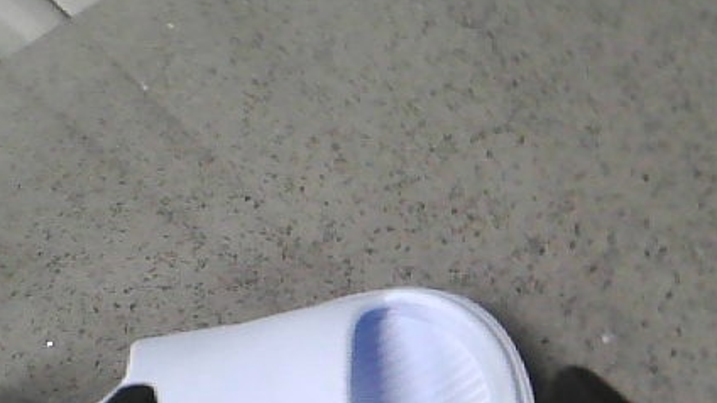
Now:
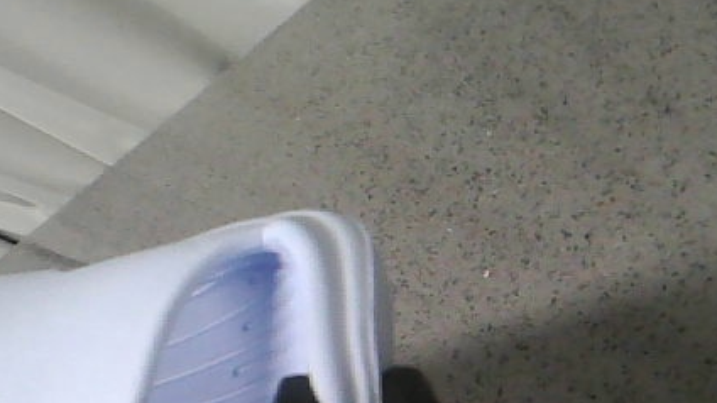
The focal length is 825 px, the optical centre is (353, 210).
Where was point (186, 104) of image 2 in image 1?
out of view
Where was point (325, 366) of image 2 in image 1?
moved
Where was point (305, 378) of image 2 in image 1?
moved
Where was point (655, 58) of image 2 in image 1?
[203, 165]
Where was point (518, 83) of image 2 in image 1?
[104, 181]
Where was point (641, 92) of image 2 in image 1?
[190, 190]
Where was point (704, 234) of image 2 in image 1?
[212, 299]
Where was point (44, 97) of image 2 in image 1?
out of view
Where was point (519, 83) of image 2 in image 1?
[105, 181]
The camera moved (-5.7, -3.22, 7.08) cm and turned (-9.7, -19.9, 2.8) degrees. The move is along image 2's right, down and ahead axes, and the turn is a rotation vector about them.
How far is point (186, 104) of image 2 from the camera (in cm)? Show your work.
Same point in image 1: out of view, so can't triangulate
Depth ≈ 74.6 cm
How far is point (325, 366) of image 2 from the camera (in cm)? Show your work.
Same point in image 1: it moved, so can't triangulate
Depth ≈ 10.9 cm
